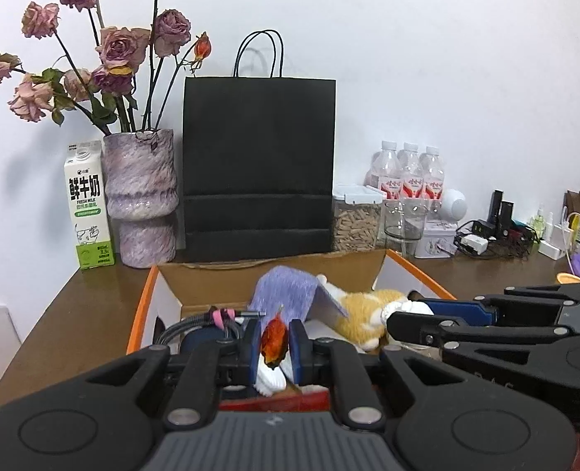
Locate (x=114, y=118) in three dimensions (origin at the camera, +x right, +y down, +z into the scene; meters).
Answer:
(-0.277, -0.192, 0.414)

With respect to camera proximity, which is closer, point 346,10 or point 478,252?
point 346,10

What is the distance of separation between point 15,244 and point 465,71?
1.206 meters

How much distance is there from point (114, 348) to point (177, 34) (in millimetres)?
419

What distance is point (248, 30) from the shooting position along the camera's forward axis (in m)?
0.513

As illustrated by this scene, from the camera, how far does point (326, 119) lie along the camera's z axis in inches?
19.22

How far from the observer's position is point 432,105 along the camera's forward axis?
63.9 centimetres

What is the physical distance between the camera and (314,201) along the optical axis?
0.535 m

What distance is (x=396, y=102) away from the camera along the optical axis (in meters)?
0.621

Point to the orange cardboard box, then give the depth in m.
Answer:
(143, 307), 0.271 m

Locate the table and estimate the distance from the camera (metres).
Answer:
(63, 317), 0.345 metres

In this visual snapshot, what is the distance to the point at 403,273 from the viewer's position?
400 millimetres

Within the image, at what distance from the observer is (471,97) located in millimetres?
650

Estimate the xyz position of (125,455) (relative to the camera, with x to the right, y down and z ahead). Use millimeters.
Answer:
(-30, 40, 40)

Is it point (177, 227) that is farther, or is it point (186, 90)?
point (177, 227)

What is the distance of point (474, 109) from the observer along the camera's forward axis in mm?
662

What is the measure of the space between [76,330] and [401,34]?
83.5cm

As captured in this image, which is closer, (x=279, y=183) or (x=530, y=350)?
(x=530, y=350)

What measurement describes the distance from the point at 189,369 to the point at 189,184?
44.7 cm
